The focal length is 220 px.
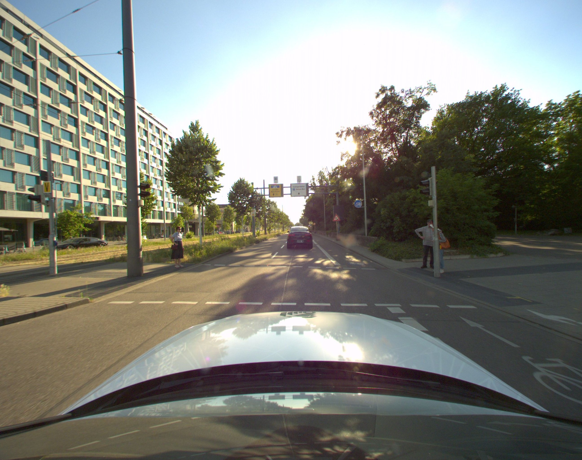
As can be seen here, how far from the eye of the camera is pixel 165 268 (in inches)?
346

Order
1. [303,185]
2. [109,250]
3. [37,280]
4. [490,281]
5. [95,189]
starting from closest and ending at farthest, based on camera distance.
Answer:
[490,281], [37,280], [109,250], [303,185], [95,189]

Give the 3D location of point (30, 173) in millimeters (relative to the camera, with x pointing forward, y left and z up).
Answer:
(30831, 37417, 7729)

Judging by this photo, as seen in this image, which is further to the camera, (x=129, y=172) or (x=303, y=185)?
(x=303, y=185)

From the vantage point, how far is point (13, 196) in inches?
1141

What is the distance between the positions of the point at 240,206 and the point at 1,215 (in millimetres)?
31676

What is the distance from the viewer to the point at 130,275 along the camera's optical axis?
7.09 meters

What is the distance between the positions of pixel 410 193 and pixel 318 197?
3242 centimetres

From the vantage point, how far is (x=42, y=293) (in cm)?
540

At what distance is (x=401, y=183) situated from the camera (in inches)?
709

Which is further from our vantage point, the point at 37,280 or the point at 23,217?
the point at 23,217

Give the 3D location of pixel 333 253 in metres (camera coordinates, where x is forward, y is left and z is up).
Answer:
(13.44, -2.36, -1.53)

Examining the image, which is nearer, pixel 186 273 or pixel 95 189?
pixel 186 273

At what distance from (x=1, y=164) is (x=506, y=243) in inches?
2148

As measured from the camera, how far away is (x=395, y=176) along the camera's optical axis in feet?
58.2

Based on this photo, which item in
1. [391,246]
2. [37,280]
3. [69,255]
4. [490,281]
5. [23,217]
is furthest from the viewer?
[23,217]

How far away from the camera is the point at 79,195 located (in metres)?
37.5

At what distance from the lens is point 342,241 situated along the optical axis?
22.3 metres

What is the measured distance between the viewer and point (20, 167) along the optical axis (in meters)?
29.7

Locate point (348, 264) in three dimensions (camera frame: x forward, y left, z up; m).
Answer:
(9.52, -2.32, -1.55)

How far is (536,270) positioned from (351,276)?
5674mm

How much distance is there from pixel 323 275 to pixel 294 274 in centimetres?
97

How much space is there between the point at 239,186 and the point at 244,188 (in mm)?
1079
